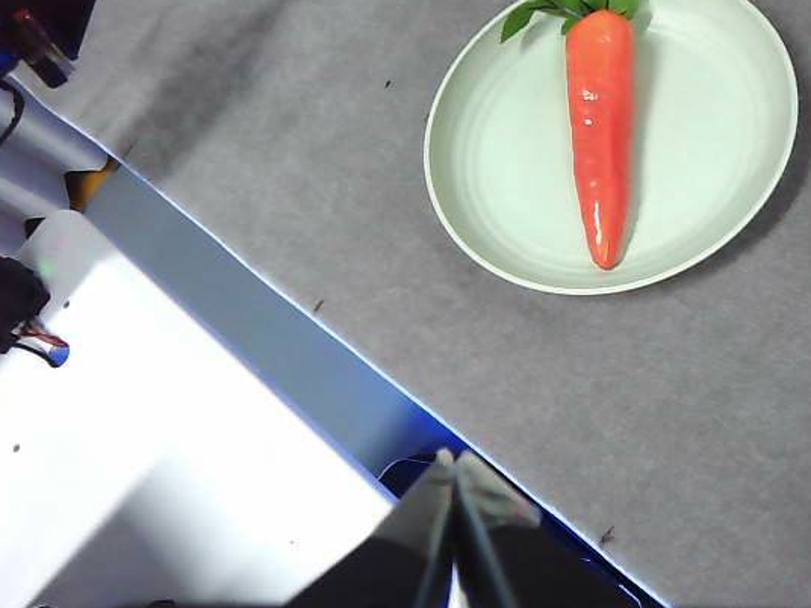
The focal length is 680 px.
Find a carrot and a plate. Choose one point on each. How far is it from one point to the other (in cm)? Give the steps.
Carrot: pixel (599, 126), depth: about 36.4 cm
Plate: pixel (702, 148), depth: about 37.1 cm
Offset across the image: about 5.8 cm
Depth offset = 37.1 - 36.4 = 0.7 cm
Straight-line distance = sqrt(offset across the image^2 + depth offset^2) = sqrt(5.8^2 + 0.7^2) = 5.8 cm
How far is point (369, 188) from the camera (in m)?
0.44
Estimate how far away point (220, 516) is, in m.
0.41
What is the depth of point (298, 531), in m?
0.39
